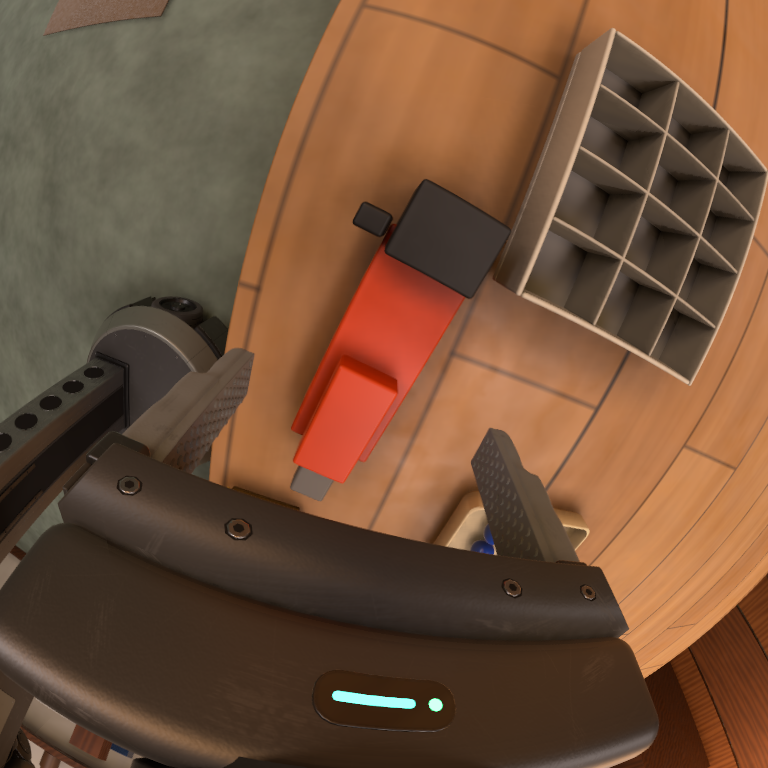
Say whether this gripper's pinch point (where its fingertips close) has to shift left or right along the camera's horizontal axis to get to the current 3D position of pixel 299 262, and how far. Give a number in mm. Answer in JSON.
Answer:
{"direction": "left", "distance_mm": 42}

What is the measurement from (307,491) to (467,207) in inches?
6.98

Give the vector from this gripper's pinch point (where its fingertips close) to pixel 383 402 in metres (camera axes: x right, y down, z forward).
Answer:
(0.006, -0.002, 0.035)

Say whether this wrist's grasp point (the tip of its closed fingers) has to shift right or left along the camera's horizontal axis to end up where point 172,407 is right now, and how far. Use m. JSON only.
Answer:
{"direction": "left", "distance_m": 0.053}

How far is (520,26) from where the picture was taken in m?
0.135

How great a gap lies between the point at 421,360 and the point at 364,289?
48mm

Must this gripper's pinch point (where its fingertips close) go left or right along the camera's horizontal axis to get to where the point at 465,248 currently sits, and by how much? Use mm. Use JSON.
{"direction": "right", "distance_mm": 41}

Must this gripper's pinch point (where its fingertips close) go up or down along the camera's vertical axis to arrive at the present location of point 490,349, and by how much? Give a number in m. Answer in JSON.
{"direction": "up", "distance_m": 0.032}

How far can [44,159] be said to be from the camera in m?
0.806

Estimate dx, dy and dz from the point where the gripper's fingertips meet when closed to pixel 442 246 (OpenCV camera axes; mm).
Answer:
(31, -70, -1)

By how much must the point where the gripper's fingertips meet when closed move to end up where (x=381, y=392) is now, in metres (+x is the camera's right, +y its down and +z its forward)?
(0.005, -0.007, 0.033)

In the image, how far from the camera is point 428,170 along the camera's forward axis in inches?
7.01

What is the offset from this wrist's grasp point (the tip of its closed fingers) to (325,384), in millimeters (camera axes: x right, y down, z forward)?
(-26, -11, 49)

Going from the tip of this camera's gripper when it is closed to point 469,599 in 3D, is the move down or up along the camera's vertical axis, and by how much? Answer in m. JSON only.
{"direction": "down", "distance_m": 0.026}

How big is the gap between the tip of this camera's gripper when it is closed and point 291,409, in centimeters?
10.4

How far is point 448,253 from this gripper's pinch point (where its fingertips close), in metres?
0.076

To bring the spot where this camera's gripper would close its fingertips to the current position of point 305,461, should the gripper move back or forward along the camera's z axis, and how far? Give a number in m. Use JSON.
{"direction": "forward", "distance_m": 0.052}

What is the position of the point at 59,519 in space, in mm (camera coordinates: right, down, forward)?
(-2042, 853, 1604)

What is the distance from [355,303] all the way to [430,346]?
44 mm

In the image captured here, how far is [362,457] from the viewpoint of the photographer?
0.725ft
